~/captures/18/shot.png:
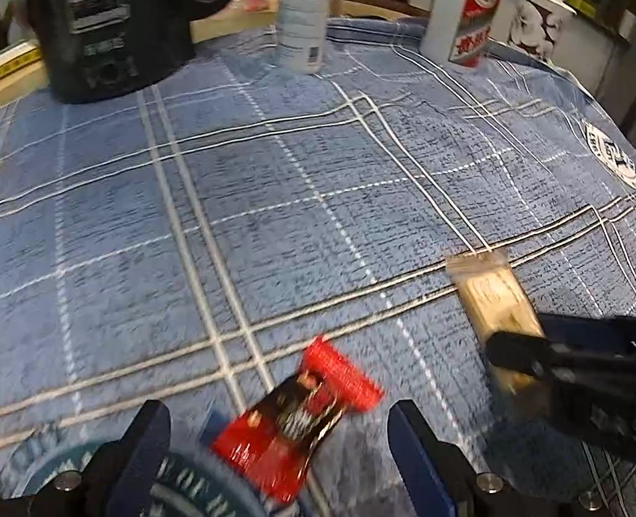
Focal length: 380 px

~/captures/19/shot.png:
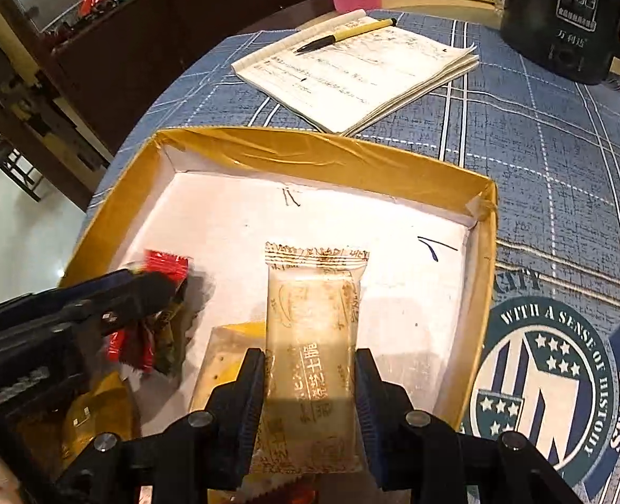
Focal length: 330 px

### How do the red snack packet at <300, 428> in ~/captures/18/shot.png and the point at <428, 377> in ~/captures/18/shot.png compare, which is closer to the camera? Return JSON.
{"estimate": "red snack packet at <300, 428> in ~/captures/18/shot.png"}

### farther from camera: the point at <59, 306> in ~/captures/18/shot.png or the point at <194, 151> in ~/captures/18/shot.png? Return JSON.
{"estimate": "point at <194, 151> in ~/captures/18/shot.png"}

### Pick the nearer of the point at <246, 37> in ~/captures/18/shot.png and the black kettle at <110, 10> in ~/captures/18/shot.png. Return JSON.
{"estimate": "black kettle at <110, 10> in ~/captures/18/shot.png"}

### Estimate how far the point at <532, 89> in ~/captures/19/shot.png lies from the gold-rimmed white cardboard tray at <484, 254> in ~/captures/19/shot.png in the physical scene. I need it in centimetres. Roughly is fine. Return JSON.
{"estimate_cm": 24}

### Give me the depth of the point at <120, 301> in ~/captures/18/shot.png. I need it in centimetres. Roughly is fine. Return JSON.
{"estimate_cm": 17}

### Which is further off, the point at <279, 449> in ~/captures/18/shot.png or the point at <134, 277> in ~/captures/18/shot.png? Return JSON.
{"estimate": "point at <134, 277> in ~/captures/18/shot.png"}

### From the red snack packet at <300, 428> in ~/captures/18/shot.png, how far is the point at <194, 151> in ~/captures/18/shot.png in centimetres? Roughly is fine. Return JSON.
{"estimate_cm": 19}

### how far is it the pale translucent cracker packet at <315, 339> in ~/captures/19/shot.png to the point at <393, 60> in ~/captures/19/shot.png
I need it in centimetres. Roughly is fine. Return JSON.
{"estimate_cm": 27}

